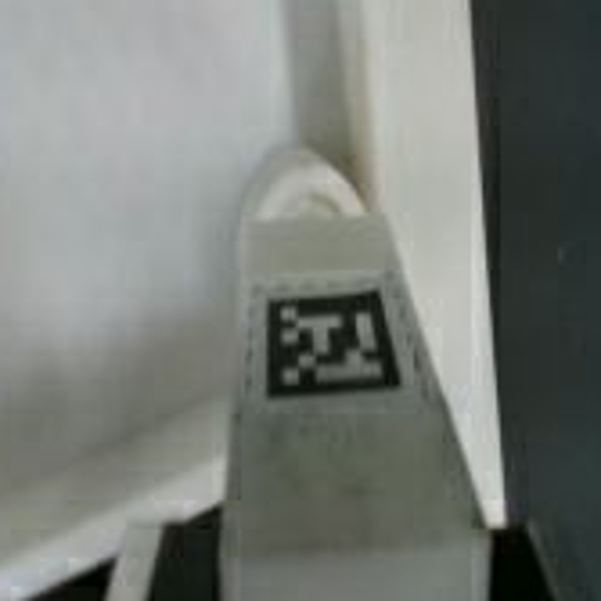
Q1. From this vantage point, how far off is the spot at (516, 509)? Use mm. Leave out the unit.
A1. 193

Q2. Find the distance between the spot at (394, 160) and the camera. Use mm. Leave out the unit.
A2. 141

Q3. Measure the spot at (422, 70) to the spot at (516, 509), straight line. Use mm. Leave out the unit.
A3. 99

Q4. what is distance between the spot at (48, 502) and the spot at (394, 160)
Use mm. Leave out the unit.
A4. 109

